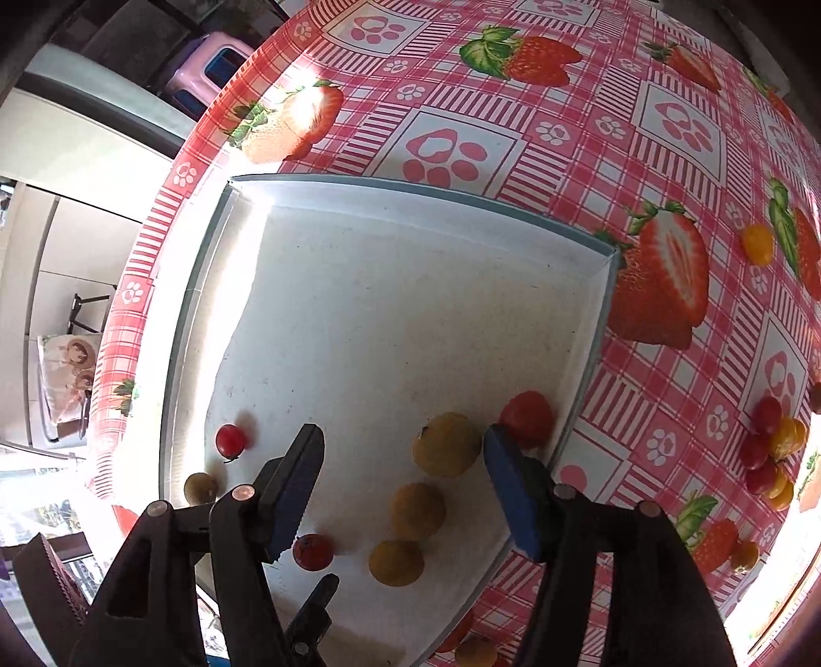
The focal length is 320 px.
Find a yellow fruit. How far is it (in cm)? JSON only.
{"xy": [446, 444], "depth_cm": 12.4}
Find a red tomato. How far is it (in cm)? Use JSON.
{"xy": [527, 418], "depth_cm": 11.5}
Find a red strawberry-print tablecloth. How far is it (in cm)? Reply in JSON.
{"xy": [564, 129], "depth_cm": 13.0}
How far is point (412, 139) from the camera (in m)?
0.158
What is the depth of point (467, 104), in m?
0.149
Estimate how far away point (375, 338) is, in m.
0.153
